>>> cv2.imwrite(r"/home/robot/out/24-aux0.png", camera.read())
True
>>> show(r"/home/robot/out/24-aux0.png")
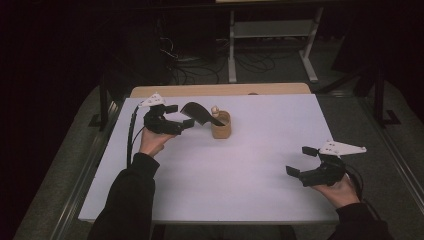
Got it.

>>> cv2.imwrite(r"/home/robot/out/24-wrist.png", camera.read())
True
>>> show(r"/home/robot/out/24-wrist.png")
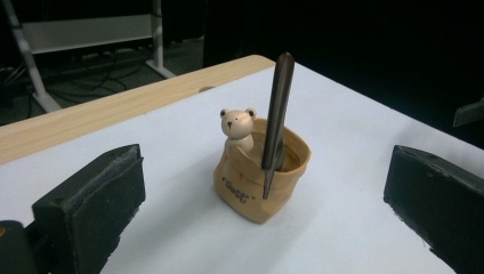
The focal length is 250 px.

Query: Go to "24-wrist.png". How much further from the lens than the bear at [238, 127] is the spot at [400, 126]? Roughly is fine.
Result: Looks like 10in.
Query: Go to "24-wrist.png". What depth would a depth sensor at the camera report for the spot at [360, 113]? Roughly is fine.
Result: It's roughly 18in from the lens.
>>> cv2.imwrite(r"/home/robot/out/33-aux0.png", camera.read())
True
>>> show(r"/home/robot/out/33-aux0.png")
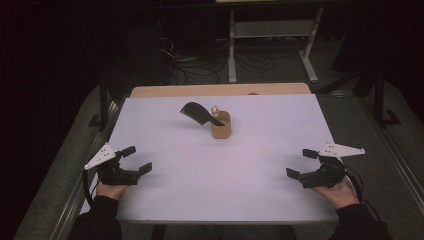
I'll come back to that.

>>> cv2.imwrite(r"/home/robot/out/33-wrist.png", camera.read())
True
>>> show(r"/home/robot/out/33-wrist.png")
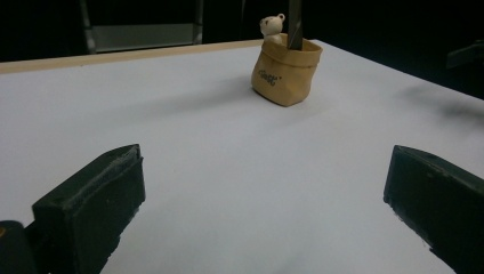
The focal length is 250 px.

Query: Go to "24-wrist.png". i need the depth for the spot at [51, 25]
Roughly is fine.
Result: 49in from the camera.
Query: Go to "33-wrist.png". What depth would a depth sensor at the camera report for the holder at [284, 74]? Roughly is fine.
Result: Roughly 12in from the viewpoint.
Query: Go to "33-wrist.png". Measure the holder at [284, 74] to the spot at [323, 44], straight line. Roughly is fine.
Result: Around 17in.
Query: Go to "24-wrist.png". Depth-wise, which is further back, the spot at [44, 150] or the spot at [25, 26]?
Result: The spot at [25, 26], it's more distant.
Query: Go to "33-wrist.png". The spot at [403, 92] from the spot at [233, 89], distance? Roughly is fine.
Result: Somewhere around 13in.
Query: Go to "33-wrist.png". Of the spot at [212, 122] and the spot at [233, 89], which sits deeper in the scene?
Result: I'd go with the spot at [233, 89].
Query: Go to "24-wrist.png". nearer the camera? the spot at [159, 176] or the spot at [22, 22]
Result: Pretty sure it's the spot at [159, 176].
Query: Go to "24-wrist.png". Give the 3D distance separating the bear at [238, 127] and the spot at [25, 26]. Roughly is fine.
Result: Roughly 58in.
